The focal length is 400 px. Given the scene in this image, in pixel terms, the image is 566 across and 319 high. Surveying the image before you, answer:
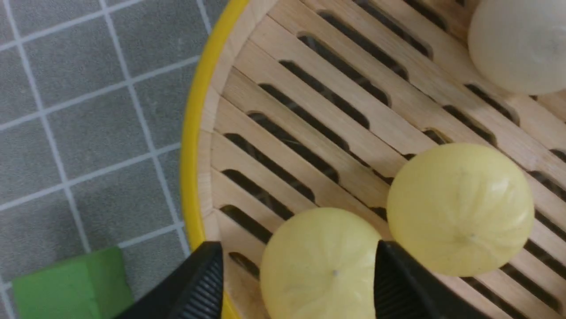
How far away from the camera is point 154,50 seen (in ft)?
0.71

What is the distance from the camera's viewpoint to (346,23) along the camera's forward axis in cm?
18.9

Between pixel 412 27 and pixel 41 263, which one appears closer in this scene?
pixel 412 27

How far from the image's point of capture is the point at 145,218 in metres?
0.21

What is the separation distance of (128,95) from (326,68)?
0.11 metres

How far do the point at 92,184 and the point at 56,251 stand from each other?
0.133 ft

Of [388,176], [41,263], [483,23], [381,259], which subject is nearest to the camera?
[381,259]

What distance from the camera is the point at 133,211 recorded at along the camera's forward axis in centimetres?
21.5

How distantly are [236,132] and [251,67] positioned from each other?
0.03m

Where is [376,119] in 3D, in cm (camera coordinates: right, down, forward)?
(4.2, -2.1, 18.6)

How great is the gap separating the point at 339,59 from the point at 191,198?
95 millimetres

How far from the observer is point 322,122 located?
186 millimetres

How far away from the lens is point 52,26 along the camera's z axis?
0.22 metres

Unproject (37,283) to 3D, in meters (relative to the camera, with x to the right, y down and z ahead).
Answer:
(-0.108, 0.052, 0.175)

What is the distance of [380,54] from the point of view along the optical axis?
0.19 metres

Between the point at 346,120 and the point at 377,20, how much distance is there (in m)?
0.05

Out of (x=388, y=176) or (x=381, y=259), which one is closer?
(x=381, y=259)

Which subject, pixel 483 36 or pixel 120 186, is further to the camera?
pixel 120 186

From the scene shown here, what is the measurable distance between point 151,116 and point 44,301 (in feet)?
0.33

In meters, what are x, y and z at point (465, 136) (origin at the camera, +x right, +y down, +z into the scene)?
(0.083, -0.013, 0.186)

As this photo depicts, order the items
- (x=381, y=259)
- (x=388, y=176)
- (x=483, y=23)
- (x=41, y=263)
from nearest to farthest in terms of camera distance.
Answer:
(x=381, y=259) < (x=483, y=23) < (x=388, y=176) < (x=41, y=263)

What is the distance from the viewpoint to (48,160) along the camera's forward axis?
0.711 ft

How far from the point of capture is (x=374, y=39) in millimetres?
188
